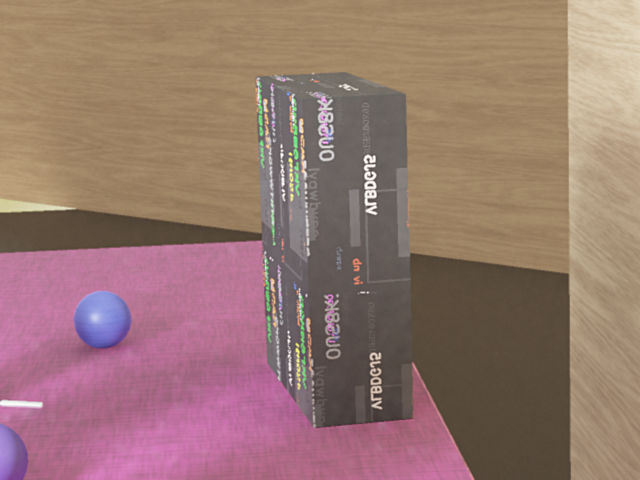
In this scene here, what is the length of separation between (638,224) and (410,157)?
3.184 m

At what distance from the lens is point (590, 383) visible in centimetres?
152.7

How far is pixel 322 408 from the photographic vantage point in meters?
0.974

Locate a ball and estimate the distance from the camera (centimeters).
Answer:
(102, 319), 115.5 centimeters

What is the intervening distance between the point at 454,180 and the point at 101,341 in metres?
3.312

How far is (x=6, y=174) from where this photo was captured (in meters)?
5.664

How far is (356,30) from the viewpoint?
4564 millimetres

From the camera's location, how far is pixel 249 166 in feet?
16.114

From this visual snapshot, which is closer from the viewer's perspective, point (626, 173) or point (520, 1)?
point (626, 173)

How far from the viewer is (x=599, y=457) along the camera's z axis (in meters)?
1.506

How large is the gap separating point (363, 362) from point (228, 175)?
4.019 meters

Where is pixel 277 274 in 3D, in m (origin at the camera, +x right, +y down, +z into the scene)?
(-0.026, 0.022, 1.057)

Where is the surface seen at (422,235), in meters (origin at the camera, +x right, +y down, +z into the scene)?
(0.274, -0.012, 4.528)

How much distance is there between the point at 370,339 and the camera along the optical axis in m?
0.973

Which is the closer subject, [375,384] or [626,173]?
[375,384]

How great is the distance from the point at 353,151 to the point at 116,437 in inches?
8.37

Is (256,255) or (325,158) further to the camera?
(256,255)

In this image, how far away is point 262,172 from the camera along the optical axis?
1.085 m
